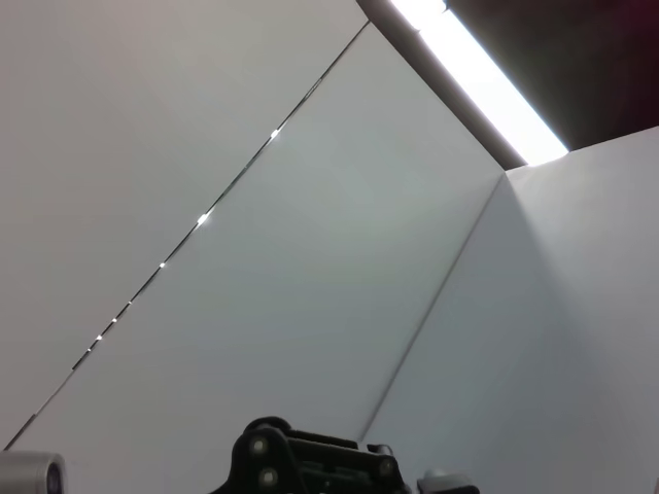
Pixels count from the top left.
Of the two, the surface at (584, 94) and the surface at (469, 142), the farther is the surface at (584, 94).
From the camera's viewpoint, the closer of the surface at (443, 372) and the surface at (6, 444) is the surface at (6, 444).
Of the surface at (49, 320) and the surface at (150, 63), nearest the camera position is the surface at (49, 320).
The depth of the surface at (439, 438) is 753 mm.
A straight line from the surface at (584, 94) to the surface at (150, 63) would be 2270 mm long.
